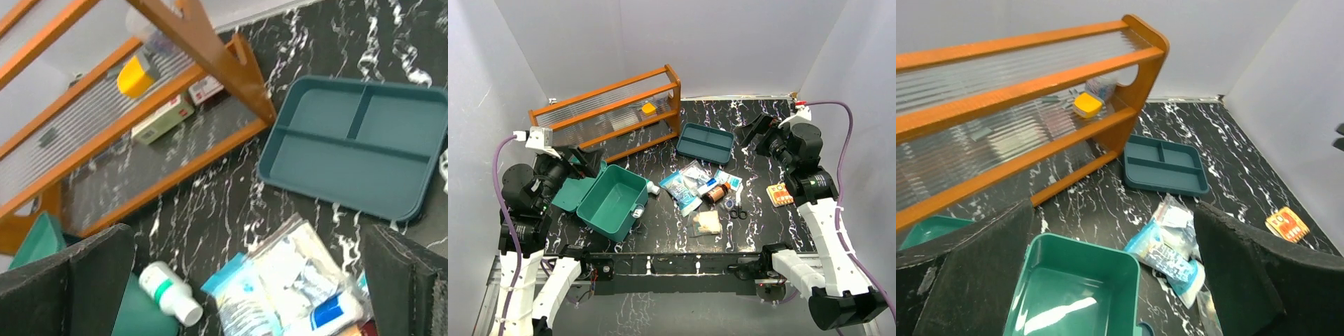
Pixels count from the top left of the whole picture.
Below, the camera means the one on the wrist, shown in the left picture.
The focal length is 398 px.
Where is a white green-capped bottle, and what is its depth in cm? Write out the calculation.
Pixel: (168, 293)
Edges: (159, 306), (183, 281)
Apparent span = √((183 − 159)² + (306 − 281)²) = 35 px
Actual span ≈ 4.3 cm
Depth = focal length × actual span / apparent span = 398 × 4.3 / 35 = 48.9 cm
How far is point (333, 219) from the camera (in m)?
0.475
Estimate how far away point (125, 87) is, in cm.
48.0
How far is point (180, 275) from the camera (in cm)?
56.7
